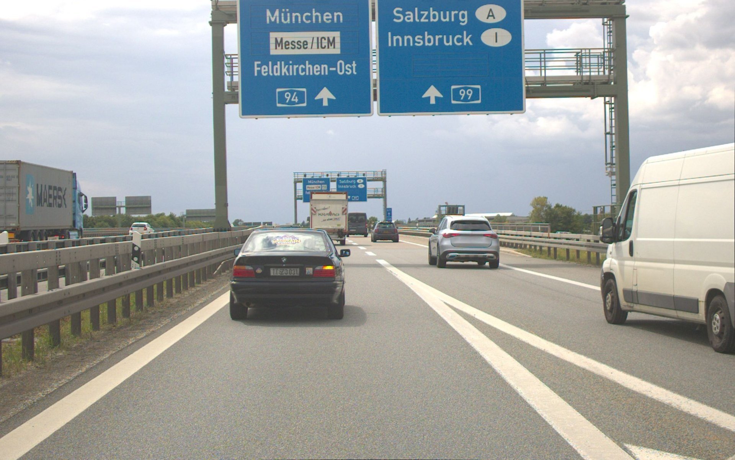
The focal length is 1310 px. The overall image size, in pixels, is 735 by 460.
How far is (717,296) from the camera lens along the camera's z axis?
602 inches

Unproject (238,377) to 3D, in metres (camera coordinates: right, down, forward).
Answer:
(-1.19, 1.42, 12.39)

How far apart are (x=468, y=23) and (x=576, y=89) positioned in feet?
15.0

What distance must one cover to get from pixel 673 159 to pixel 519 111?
2981cm

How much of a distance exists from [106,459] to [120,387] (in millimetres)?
3430

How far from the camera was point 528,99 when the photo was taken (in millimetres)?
46859

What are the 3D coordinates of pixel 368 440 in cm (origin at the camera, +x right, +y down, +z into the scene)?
(2, 145, 893)

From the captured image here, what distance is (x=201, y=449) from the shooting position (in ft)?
28.1

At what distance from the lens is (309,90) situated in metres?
46.6

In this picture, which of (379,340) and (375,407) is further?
(379,340)

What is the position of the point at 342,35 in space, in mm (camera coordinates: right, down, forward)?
(-814, -6679, 46639)

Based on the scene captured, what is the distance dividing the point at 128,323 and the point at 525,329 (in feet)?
18.4

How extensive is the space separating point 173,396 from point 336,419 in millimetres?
1848

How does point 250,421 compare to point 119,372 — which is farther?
point 119,372

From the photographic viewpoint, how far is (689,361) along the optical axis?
14.2 meters

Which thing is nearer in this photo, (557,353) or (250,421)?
(250,421)

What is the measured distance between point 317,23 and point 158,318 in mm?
27620

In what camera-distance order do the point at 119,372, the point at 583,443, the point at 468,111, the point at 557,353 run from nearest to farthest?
the point at 583,443
the point at 119,372
the point at 557,353
the point at 468,111

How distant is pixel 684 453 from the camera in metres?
8.51

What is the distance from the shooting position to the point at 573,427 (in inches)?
376

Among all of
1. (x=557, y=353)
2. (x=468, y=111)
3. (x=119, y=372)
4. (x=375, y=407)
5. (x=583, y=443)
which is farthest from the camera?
(x=468, y=111)

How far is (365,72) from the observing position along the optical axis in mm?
46697

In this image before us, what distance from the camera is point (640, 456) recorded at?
27.3ft
